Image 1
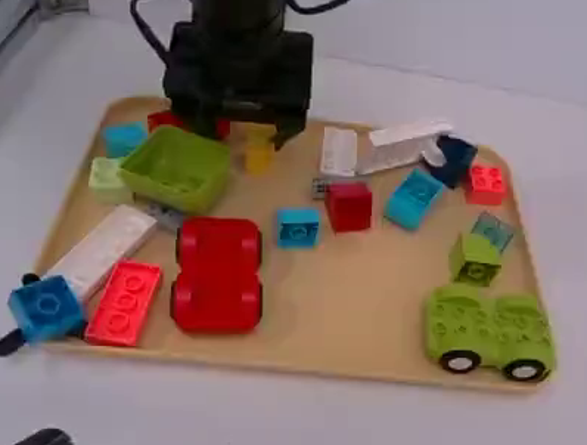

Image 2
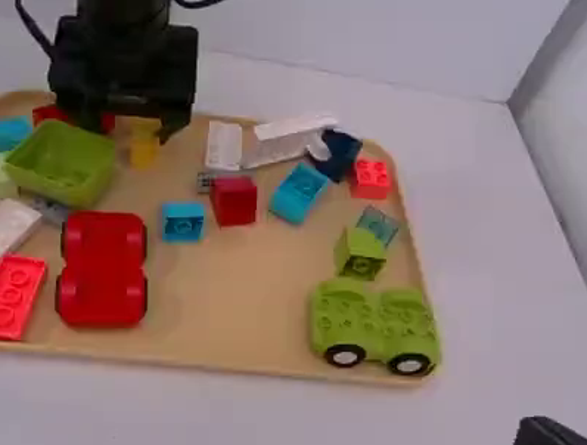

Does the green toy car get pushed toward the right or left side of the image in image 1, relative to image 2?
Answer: right
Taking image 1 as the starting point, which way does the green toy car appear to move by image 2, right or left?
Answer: left
